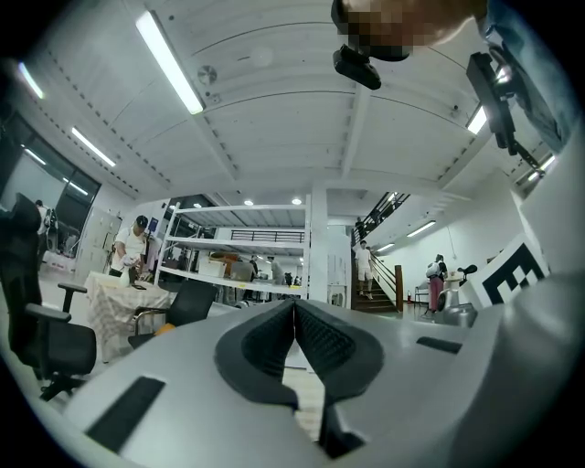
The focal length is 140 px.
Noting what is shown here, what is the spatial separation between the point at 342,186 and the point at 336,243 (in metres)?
2.109

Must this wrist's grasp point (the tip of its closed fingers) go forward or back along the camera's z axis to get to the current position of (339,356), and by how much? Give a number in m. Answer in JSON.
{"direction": "back", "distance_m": 0.055}

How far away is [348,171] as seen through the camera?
76.18 inches

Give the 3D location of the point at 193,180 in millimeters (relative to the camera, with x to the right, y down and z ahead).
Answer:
(-2177, -1190, 2527)

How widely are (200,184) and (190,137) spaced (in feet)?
3.540

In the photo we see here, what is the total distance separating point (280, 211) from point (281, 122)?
114.5cm

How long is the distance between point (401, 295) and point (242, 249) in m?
4.030

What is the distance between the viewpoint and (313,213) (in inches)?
73.80

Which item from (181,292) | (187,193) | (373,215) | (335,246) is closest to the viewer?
(181,292)

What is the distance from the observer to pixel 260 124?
1480 mm

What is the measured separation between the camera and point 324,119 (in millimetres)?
1368

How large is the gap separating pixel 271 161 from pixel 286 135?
1.764 ft

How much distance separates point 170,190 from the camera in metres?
2.610

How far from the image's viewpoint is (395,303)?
3174mm

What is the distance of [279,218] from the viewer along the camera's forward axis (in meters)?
1.739

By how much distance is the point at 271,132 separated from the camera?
1.606m

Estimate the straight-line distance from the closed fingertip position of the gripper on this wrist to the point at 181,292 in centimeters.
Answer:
150.6

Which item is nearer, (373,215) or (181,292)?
(181,292)

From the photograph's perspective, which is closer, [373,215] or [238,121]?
[238,121]

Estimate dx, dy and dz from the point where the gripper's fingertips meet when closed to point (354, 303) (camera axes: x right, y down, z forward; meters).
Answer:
(1.538, 1.676, 3.026)

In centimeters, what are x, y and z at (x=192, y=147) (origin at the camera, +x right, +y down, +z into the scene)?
(-163.9, -142.6, 174.0)

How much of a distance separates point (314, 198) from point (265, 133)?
114.5cm

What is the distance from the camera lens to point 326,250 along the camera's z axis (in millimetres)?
1664

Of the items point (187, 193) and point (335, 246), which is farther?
point (335, 246)

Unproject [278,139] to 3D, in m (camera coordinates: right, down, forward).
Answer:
(-0.206, -1.333, 1.699)

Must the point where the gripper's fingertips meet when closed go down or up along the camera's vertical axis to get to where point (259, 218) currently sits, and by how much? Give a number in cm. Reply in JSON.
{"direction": "up", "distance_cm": 26.8}

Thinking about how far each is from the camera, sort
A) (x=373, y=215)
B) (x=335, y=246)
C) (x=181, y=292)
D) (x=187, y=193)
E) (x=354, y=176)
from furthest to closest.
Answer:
(x=373, y=215)
(x=335, y=246)
(x=187, y=193)
(x=354, y=176)
(x=181, y=292)
